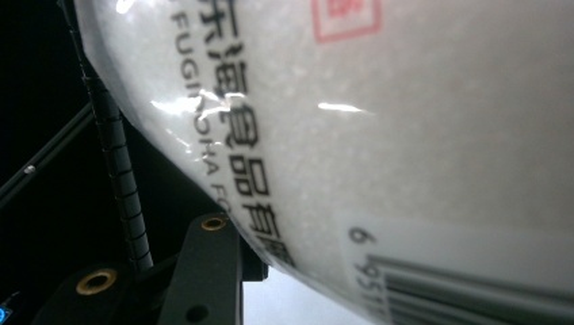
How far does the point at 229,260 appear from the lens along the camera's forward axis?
7.7 cm

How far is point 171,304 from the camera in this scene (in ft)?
0.20

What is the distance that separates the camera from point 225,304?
6.4cm

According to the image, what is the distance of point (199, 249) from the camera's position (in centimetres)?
7.9

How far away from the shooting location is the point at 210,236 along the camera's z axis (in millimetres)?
85
